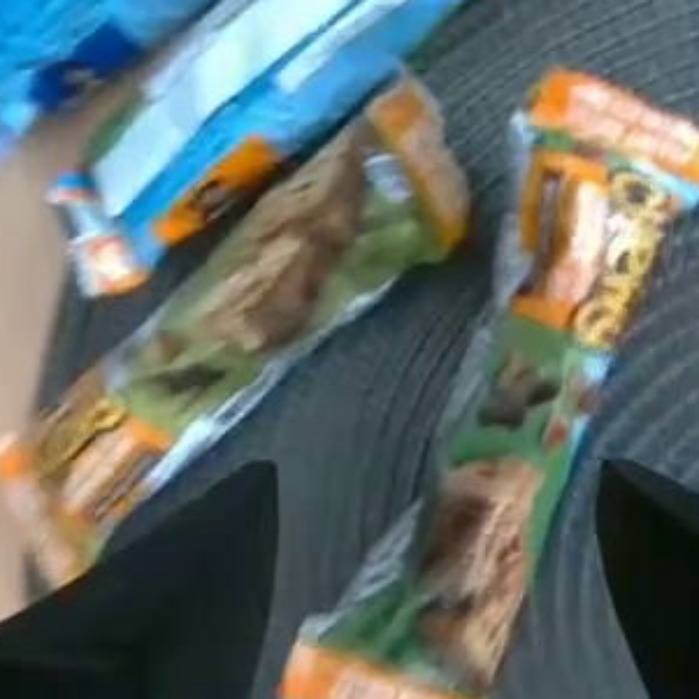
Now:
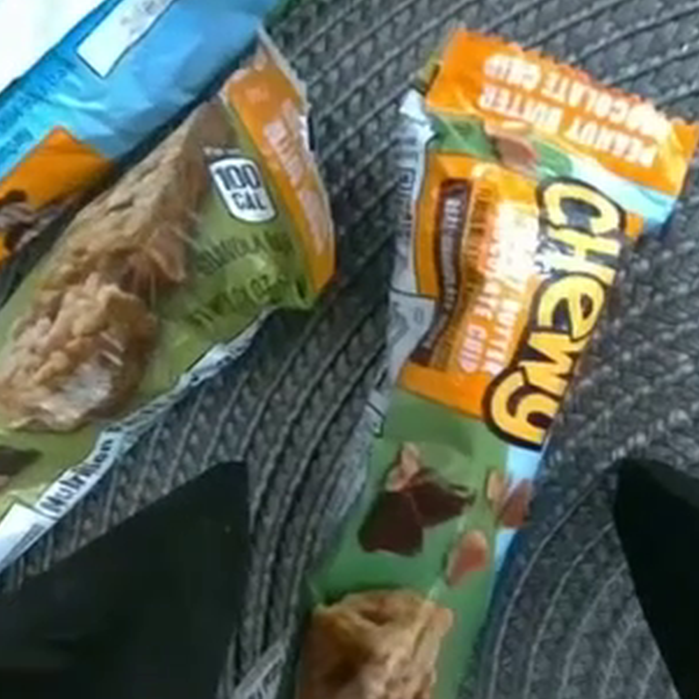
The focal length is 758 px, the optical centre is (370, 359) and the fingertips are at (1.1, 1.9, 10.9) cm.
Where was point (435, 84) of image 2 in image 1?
[538, 104]
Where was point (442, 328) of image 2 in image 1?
[538, 273]
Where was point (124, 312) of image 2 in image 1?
[305, 263]
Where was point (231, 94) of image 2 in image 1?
[378, 111]
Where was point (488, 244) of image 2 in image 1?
[574, 213]
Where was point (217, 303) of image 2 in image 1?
[371, 258]
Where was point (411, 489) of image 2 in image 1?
[516, 382]
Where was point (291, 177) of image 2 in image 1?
[424, 170]
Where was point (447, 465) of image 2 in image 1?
[542, 366]
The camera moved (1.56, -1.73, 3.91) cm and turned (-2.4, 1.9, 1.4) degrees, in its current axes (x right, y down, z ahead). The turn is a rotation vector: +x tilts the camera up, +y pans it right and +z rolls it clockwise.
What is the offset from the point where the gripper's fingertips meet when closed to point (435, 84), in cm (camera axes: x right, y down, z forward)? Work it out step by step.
In image 1: (538, 104)
Lens distortion: small
With the camera's turn undone = (538, 104) rotated by (2.4, -1.9, -1.4) degrees = (507, 66)
Parallax in x = 507 - 435 = 72 px
Pixels from centre = 507 - 370 = 137 px
Depth = (focal length * move right - pixels from centre * move ahead) / parallax = (758 * 1.56 - 137 * 3.91) / 72 = (1182.48 - 535.67) / 72 = 646.81 / 72 = 9.0 cm
Right of the camera = (x - centre x) * depth / focal length = (435 - 370) * 9.0 / 758 = 0.8 cm
Down from the camera = (y - centre y) * depth / focal length = (84 - 359) * 9.0 / 758 = -3.3 cm
From the fingertips = (right, down, depth) - fingertips = (0.8, -3.3, 9.0) - (1.1, 1.9, 10.9) = (-0.3, -5.2, -1.9) cm
Between the fingers? no
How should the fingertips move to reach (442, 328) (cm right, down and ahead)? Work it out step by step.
In image 1: (538, 273)
Lens distortion: small
With the camera's turn undone = (538, 273) rotated by (2.4, -1.9, -1.4) degrees = (510, 238)
Parallax in y = 238 - 328 = -90 px
Pixels from centre = 238 - 359 = -121 px
Depth = (focal length * move down - pixels from centre * move ahead) / parallax = (758 * (-1.73) - (-121) * 3.91) / (-90) = (-1311.34 - (-473.11)) / (-90) = -838.23 / (-90) = 9.3 cm
Right of the camera = (x - centre x) * depth / focal length = (442 - 370) * 9.3 / 758 = 0.9 cm
Down from the camera = (y - centre y) * depth / focal length = (328 - 359) * 9.3 / 758 = -0.4 cm
From the fingertips = (right, down, depth) - fingertips = (0.9, -0.4, 9.3) - (1.1, 1.9, 10.9) = (-0.2, -2.3, -1.6) cm
Between the fingers? no
